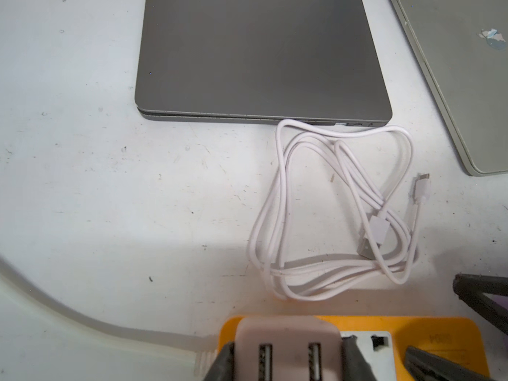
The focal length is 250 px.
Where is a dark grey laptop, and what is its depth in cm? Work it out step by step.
Location: (266, 61)
Opposite edges: (140, 56), (378, 63)
Apparent size = √((378 − 140)² + (63 − 56)²) = 238 px
Actual size ≈ 20.8 cm
Distance = focal length × actual size ÷ apparent size = 250 × 20.8 ÷ 238 = 21.8 cm
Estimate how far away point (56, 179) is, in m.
0.16
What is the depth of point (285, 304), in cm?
16.4
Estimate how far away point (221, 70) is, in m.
0.20
